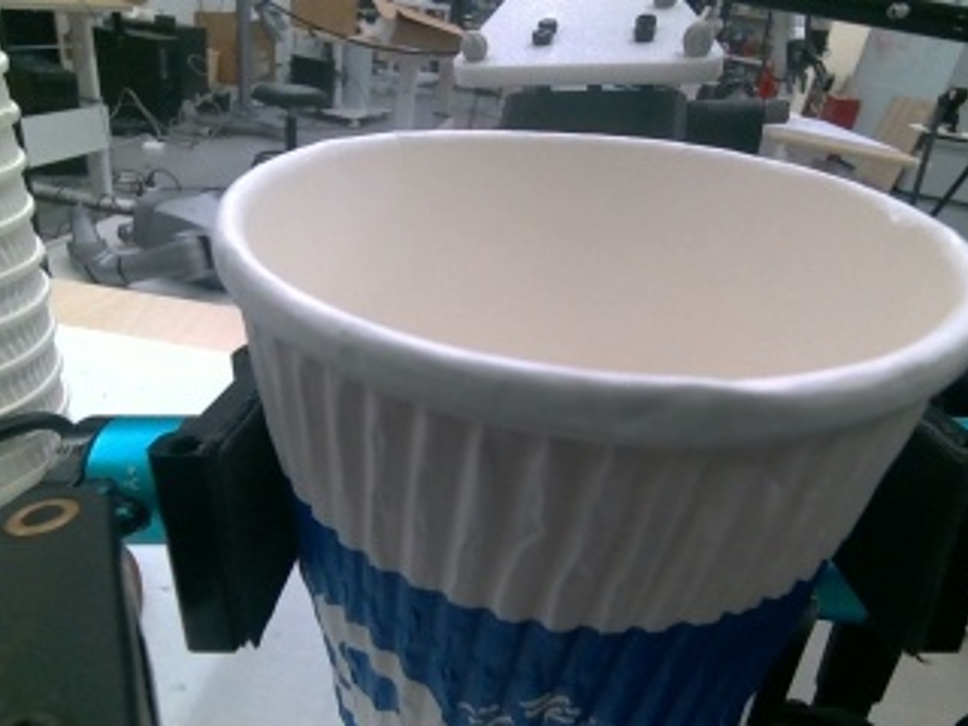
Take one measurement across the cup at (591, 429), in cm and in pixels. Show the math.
Physical size ≈ 5.9 cm
Endpoints: (270, 429), (912, 429)
Size in pixels = 912 - 270 = 642 px
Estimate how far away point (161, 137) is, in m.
3.512
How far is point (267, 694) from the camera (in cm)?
27.7
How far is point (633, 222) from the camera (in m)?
0.115
